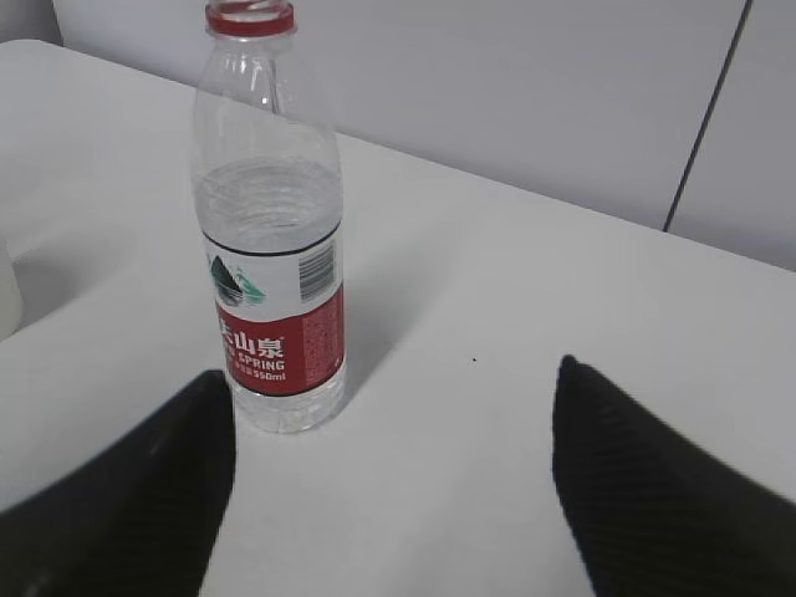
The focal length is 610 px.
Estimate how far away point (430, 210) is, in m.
0.510
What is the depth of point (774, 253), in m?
0.480
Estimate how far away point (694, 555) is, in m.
0.070
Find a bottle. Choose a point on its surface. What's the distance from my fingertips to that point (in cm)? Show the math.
Where the fingertips would meet: pixel (394, 404), depth ≈ 12.1 cm
Bottle: pixel (266, 180), depth ≈ 23.3 cm
Forward = object depth - fingertip depth = 23.3 - 12.1 = 11.2 cm
Right of the fingertips ≈ -5.0 cm
Down from the fingertips ≈ -6.2 cm
Straight-line distance = sqrt(forward^2 + right^2 + down^2) = sqrt(11.2^2 + (-5.0)^2 + (-6.2)^2) = 13.7 cm
